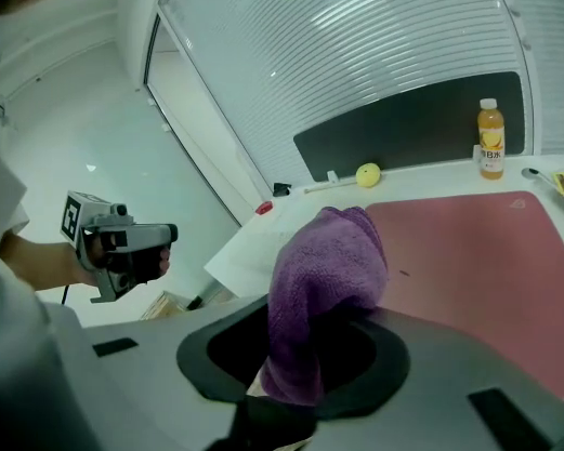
Prompt: Any idea how far the spot at pixel (x=187, y=131) is from the cloth seen at (x=323, y=291)?
Response: 222.6 cm

Prompt: Does the cloth seen at (x=323, y=291) or the spot at pixel (x=232, y=158) sit farther from the camera?
Response: the spot at pixel (x=232, y=158)

Prompt: From the camera's viewpoint, is the spot at pixel (x=327, y=89) closer in than the spot at pixel (x=432, y=287)?
Response: no

